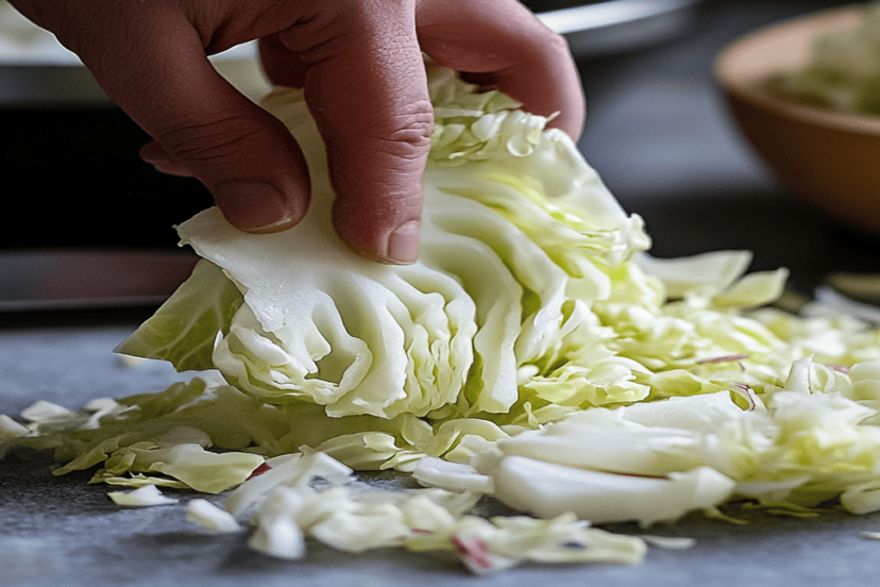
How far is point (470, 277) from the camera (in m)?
0.591
